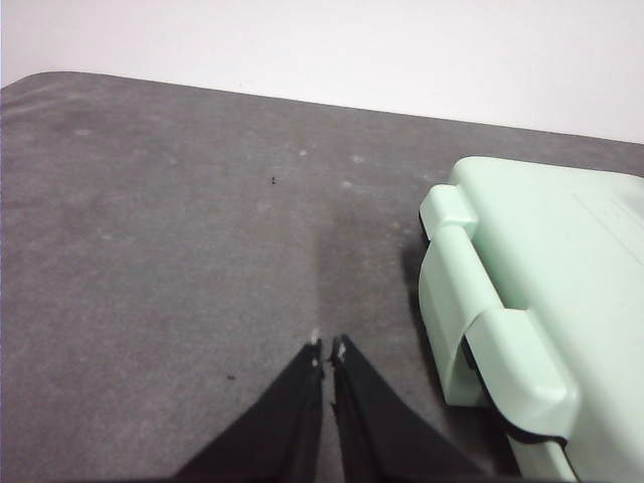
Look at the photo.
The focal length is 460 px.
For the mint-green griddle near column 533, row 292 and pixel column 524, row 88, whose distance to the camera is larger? Pixel column 524, row 88 is more distant.
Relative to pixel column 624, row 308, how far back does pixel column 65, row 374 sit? Pixel column 65, row 374 is farther by 3.6 cm.
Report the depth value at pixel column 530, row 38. Estimated at 64.6 cm.
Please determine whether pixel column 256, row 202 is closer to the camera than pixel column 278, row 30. yes
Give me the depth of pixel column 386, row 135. About 61.4 cm.
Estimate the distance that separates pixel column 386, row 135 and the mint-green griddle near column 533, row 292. The distance is about 43.4 cm.
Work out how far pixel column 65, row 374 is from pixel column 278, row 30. Somewhere around 53.7 cm.
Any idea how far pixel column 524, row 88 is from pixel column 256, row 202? About 49.0 cm, straight-line.
